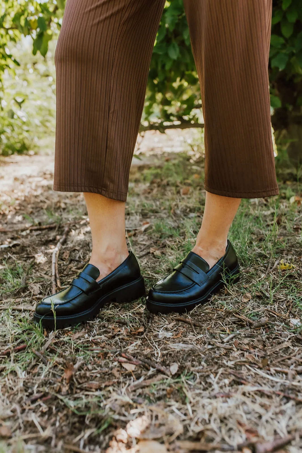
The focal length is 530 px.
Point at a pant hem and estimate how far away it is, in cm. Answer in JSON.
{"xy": [245, 194], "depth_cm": 104.5}
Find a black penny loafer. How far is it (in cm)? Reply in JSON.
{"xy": [90, 295], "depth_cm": 108.7}
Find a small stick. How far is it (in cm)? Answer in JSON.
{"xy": [55, 261], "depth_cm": 133.4}
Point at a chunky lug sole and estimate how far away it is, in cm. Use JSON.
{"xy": [94, 311], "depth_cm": 110.1}
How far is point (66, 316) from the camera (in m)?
1.062
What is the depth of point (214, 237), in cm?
115.0
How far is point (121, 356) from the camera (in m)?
0.991
